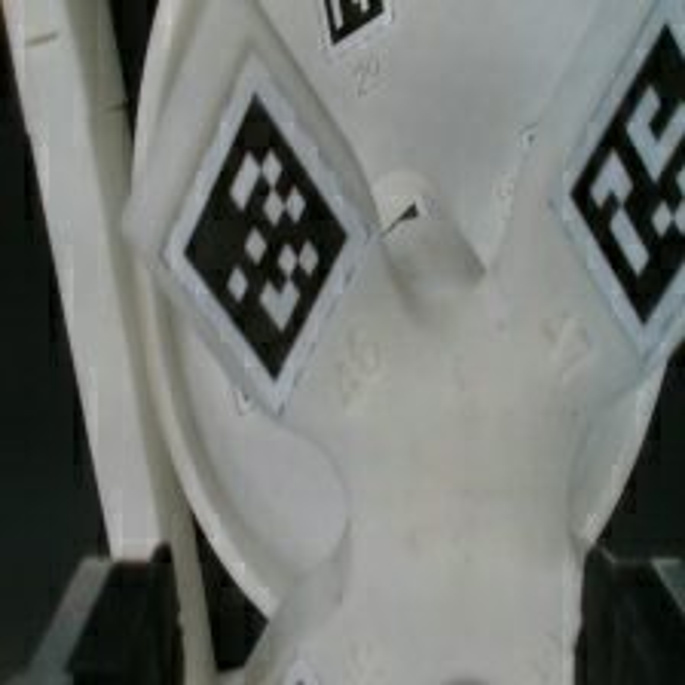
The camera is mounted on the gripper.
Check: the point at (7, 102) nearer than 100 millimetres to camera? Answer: No.
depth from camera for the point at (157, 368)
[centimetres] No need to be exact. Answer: Approximately 19 centimetres.
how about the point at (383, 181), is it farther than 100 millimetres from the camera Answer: Yes.
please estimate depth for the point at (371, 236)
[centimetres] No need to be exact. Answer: Depth: 8 centimetres.
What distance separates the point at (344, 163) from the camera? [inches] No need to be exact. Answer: That's 3 inches.
